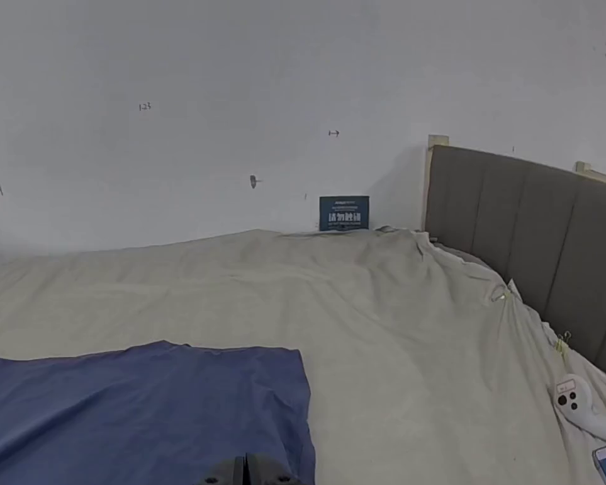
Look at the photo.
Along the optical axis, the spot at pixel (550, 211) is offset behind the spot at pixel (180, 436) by 0.234m.
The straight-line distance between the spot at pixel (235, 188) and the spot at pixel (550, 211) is 0.913m.
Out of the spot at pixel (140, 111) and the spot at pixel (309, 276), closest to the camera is the spot at pixel (309, 276).
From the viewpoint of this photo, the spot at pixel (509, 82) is 1.191m away.
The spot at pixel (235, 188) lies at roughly 1.173m from the camera.
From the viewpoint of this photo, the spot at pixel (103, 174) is 1.082m away.
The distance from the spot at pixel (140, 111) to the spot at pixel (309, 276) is 0.776m.
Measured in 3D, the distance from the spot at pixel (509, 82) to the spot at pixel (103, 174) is 1.531m.
